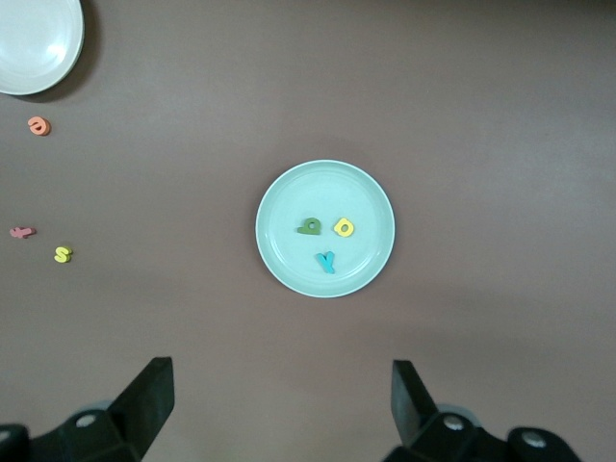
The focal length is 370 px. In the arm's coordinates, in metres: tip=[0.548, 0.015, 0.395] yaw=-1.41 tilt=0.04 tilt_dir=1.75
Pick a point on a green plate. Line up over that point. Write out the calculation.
Green plate: at (370, 192)
Where the gripper would land: (312, 241)
Gap right in the image ≈ 0.084 m
Gap up in the image ≈ 0.074 m
Image right, in the arm's axes = (cos(yaw), sin(yaw)) = (cos(-1.41), sin(-1.41)) = (0.160, -0.987)
Image up, in the arm's axes = (-sin(yaw), cos(yaw)) = (0.987, 0.160)
Move = gap right * image right + gap up * image up = 0.084 * (0.160, -0.987) + 0.074 * (0.987, 0.160) = (0.086, -0.071) m
New position = tip + move = (0.548, 0.015) + (0.086, -0.071) = (0.634, -0.056) m
Length of the move = sqrt(0.086^2 + (-0.071)^2) = 0.112 m
Lined up to begin with (within 0.02 m)? 0.112 >= 0.02, so no
